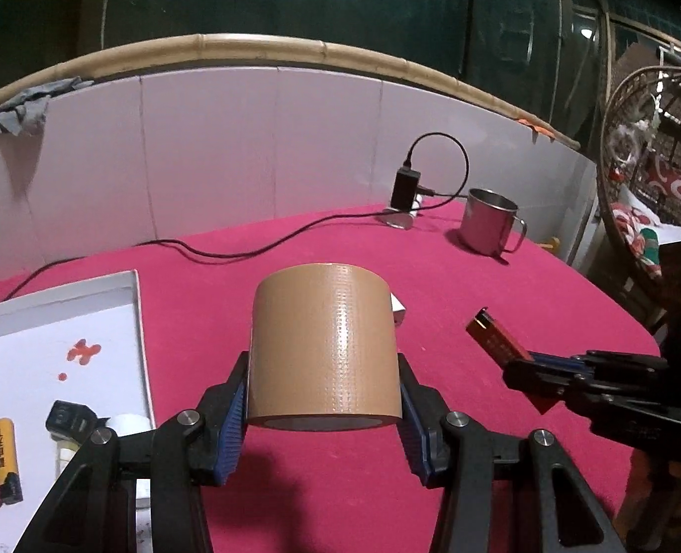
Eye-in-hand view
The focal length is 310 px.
Camera-wise, the spot at pixel 144,248 or the spot at pixel 349,358, which is closer?

The spot at pixel 349,358

depth of the spot at pixel 355,183

554 millimeters

Tell me which of the spot at pixel 425,345 and the spot at pixel 137,223 is more distant from the lens.

The spot at pixel 137,223

How far does the camera sit from the spot at pixel 101,201?

323 millimeters

